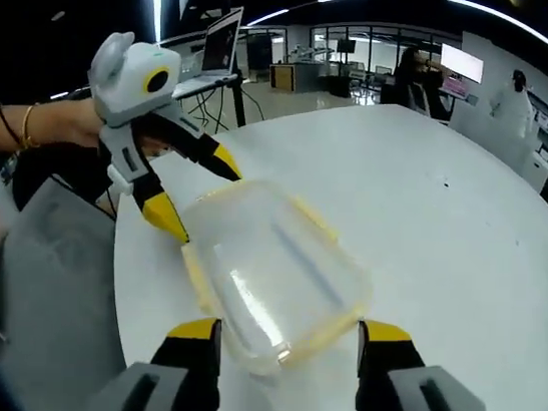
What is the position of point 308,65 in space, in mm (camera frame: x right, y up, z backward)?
(687, 3092, -3847)

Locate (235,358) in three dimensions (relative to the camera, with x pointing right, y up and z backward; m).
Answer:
(-0.035, -0.130, -0.145)

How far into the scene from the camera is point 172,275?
8.98 inches

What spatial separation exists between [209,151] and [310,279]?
16.4cm

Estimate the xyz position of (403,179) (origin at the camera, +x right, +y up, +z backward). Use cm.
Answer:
(24.4, 5.3, -34.5)

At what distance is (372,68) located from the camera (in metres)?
4.01

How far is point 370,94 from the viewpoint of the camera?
3948 mm

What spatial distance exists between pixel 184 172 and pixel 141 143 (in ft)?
0.69

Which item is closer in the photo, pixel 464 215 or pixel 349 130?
pixel 464 215

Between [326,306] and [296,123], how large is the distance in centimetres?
53.1

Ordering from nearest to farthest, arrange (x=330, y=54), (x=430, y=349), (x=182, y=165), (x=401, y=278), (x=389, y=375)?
(x=389, y=375)
(x=430, y=349)
(x=401, y=278)
(x=182, y=165)
(x=330, y=54)

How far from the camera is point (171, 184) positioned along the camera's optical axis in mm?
383

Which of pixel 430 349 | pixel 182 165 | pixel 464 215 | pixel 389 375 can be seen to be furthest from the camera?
pixel 182 165

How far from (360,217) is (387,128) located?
0.45 metres

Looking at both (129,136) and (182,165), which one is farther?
(182,165)

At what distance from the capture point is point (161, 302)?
200mm

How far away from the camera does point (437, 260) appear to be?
0.21 meters

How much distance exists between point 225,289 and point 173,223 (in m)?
0.08

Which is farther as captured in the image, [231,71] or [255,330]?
[231,71]

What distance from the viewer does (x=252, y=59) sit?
184.41 inches

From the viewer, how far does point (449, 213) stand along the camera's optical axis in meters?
0.27

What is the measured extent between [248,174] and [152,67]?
26.5 cm

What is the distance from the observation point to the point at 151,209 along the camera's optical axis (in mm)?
151
